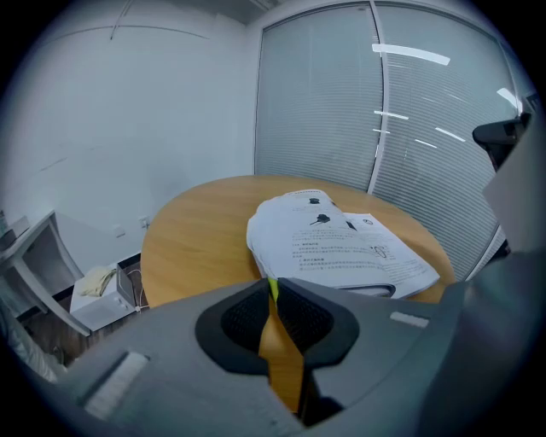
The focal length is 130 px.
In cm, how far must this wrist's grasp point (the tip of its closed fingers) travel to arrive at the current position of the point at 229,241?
14.7

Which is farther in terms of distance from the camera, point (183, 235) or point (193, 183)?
point (193, 183)

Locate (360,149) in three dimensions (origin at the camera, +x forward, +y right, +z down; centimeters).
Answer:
(69.7, 57.6, -44.7)

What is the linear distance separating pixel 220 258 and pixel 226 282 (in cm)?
4.8

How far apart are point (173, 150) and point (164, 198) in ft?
1.377

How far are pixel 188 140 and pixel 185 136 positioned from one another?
0.037 m

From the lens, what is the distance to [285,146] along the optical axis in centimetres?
103.3

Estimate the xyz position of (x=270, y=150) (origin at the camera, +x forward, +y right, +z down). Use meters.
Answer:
(1.137, -0.022, -0.632)

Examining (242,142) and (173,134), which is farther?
(242,142)

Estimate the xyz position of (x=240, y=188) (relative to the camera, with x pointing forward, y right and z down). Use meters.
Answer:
(0.530, -0.141, -0.124)

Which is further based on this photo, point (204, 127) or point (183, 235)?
point (204, 127)

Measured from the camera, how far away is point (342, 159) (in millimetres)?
796

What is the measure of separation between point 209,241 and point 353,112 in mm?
1062

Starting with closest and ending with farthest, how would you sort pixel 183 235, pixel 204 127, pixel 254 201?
pixel 183 235
pixel 254 201
pixel 204 127

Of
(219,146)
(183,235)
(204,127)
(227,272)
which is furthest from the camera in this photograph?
(219,146)

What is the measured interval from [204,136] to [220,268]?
4.021 feet

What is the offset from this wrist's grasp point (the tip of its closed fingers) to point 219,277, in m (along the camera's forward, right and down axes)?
(0.049, -0.081, 0.029)

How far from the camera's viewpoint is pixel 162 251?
0.609 feet

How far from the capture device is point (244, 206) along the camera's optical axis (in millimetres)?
365

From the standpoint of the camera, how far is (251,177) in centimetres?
73.4

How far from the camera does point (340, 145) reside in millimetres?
767

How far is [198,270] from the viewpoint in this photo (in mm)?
165

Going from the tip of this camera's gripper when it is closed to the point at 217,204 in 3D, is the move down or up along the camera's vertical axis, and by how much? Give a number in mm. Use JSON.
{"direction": "up", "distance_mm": 92}

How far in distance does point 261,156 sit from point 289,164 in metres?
0.342

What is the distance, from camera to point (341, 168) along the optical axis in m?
0.822

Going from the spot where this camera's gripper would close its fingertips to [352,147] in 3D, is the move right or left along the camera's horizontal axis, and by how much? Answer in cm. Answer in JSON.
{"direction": "right", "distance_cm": 52.7}

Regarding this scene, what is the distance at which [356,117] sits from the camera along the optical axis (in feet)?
2.061
